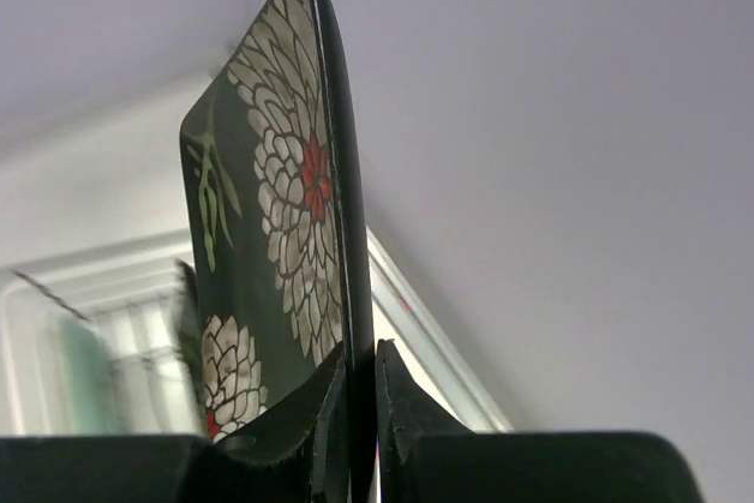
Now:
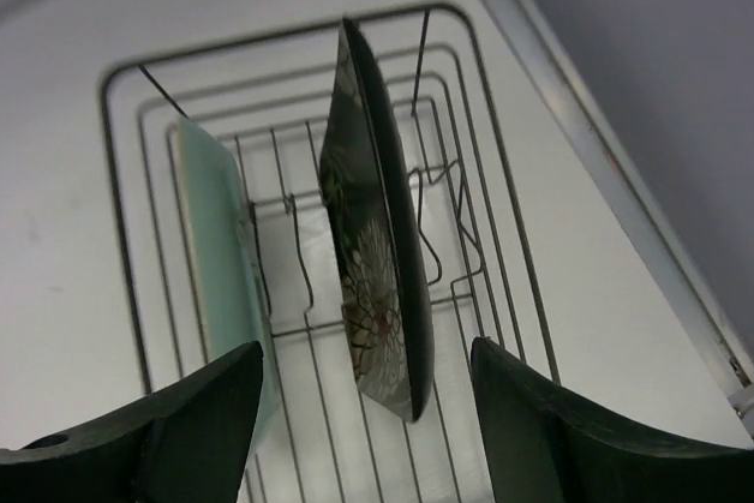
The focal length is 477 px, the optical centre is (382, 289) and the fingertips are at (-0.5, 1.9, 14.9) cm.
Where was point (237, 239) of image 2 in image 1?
[101, 404]
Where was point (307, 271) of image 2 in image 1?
[162, 415]
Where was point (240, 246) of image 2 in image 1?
[103, 409]
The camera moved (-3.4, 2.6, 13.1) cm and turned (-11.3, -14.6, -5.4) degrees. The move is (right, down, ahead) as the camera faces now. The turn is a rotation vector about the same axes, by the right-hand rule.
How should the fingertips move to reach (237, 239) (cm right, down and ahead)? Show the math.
In image 1: (101, 404)
Lens distortion: small
Without the rotation = (101, 404) rotated by (11.3, 14.6, 5.4) degrees = (246, 283)
Shift in y = 283 - 239 = 44 px
Pixels from centre = 283 - 289 = -6 px
Depth = (focal length * move down - pixels from centre * move ahead) / shift = (477 * 2.6 - (-6) * 13.1) / 44 = (1240.2 - (-78.6)) / 44 = 1318.8 / 44 = 30.0 cm
Right of the camera = (x - centre x) * depth / focal length = (237 - 382) * 30.0 / 477 = -9.1 cm
Down from the camera = (y - centre y) * depth / focal length = (239 - 289) * 30.0 / 477 = -3.1 cm
From the fingertips = (right, down, depth) - fingertips = (-9.1, -3.1, 30.0) - (-0.5, 1.9, 14.9) = (-8.6, -5.0, 15.1) cm
Would the fingertips close on that exact spot? no
